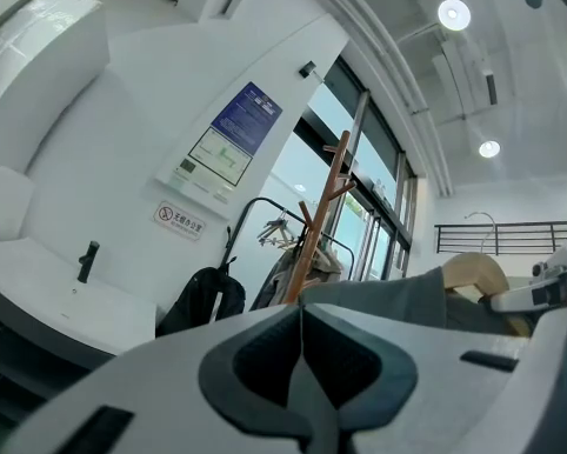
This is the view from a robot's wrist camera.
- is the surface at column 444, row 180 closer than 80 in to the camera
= No
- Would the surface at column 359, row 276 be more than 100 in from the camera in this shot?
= No
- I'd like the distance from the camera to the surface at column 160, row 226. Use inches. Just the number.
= 30.9
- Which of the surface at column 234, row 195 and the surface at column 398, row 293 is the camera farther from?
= surface at column 234, row 195
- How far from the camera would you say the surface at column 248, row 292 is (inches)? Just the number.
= 51.2
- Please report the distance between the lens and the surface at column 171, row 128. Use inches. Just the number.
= 30.2
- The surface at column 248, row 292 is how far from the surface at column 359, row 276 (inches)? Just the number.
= 61.5
